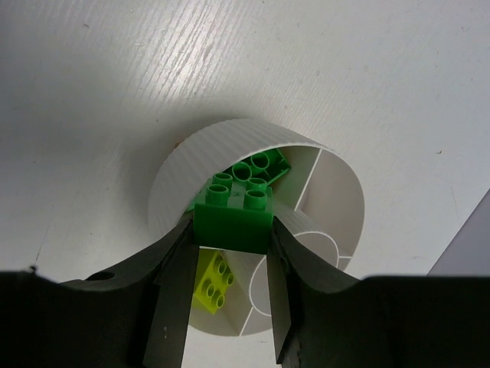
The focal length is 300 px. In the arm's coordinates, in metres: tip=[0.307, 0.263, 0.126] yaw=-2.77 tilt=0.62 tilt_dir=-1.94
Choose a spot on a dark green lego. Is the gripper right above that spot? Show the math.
Dark green lego: pixel (233, 214)
Going straight down, the gripper lands at: (232, 221)
Error right in the picture ≈ -0.008 m
Error up in the picture ≈ 0.018 m
Picture right, in the arm's axes = (cos(yaw), sin(yaw)) = (cos(-2.77), sin(-2.77)) = (-0.932, -0.363)
Picture up, in the arm's axes = (-sin(yaw), cos(yaw)) = (0.363, -0.932)
Move = error right × picture right + error up × picture up = -0.008 × (-0.932, -0.363) + 0.018 × (0.363, -0.932) = (0.014, -0.014) m
Goal = tip + move = (0.307, 0.263) + (0.014, -0.014) = (0.321, 0.249) m
Distance to move = √(0.014² + (-0.014)²) = 0.01980 m
Lined up (within 0.02 m)? 0.01980 < 0.02, so yes
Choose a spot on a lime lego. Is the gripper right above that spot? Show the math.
Lime lego: pixel (212, 281)
Going straight down, the gripper lands at: (232, 221)
Error right in the picture ≈ -0.005 m
Error up in the picture ≈ -0.054 m
Picture right, in the arm's axes = (cos(yaw), sin(yaw)) = (cos(-2.77), sin(-2.77)) = (-0.932, -0.363)
Picture up, in the arm's axes = (-sin(yaw), cos(yaw)) = (0.363, -0.932)
Move = error right × picture right + error up × picture up = -0.005 × (-0.932, -0.363) + (-0.054) × (0.363, -0.932) = (-0.015, 0.052) m
Goal = tip + move = (0.307, 0.263) + (-0.015, 0.052) = (0.292, 0.315) m
Distance to move = √((-0.015)² + 0.052²) = 0.054 m
Lined up (within 0.02 m)? 0.054 ≥ 0.02, so no
